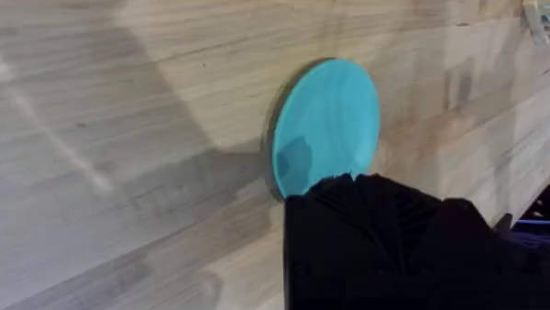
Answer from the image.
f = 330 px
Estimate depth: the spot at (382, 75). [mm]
Its depth is about 284 millimetres.
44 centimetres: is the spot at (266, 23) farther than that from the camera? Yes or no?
no
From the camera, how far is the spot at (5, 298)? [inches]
It's about 5.7 inches away.
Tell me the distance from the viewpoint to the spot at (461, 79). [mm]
Close to 387 millimetres.
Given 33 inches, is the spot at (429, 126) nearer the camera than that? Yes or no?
yes
